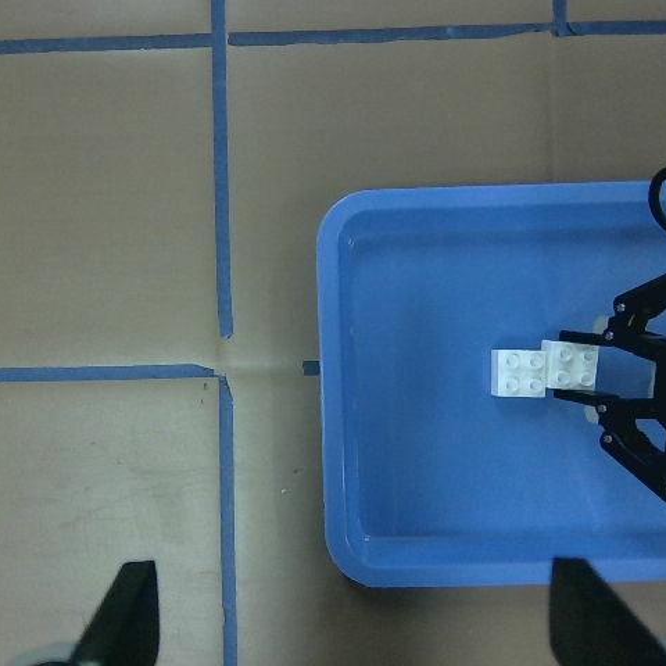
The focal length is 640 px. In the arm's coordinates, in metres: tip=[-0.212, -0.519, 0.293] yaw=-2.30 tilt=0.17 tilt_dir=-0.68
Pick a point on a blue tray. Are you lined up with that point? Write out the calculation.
Blue tray: pixel (414, 459)
Where the gripper would land: (334, 445)
Offset right in the picture: about 0.057 m
Offset up in the picture: about -0.015 m
Picture right, in the arm's axes = (cos(yaw), sin(yaw)) = (cos(-2.30), sin(-2.30)) = (-0.666, -0.746)
Picture up, in the arm's axes = (-sin(yaw), cos(yaw)) = (0.746, -0.666)
Move = offset right * picture right + offset up * picture up = 0.057 * (-0.666, -0.746) + (-0.015) * (0.746, -0.666) = (-0.049, -0.033) m
Goal = tip + move = (-0.212, -0.519) + (-0.049, -0.033) = (-0.261, -0.552) m
Distance to move = sqrt((-0.049)^2 + (-0.033)^2) = 0.059 m
Lined up (within 0.02 m)? 0.059 >= 0.02, so no
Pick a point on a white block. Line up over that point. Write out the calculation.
White block: pixel (572, 364)
Where the gripper would land: (334, 445)
Offset right in the picture: about 0.163 m
Offset up in the picture: about 0.052 m
Picture right, in the arm's axes = (cos(yaw), sin(yaw)) = (cos(-2.30), sin(-2.30)) = (-0.666, -0.746)
Picture up, in the arm's axes = (-sin(yaw), cos(yaw)) = (0.746, -0.666)
Move = offset right * picture right + offset up * picture up = 0.163 * (-0.666, -0.746) + 0.052 * (0.746, -0.666) = (-0.070, -0.156) m
Goal = tip + move = (-0.212, -0.519) + (-0.070, -0.156) = (-0.282, -0.675) m
Distance to move = sqrt((-0.070)^2 + (-0.156)^2) = 0.171 m
Lined up to begin with (within 0.02 m)? 0.171 >= 0.02, so no
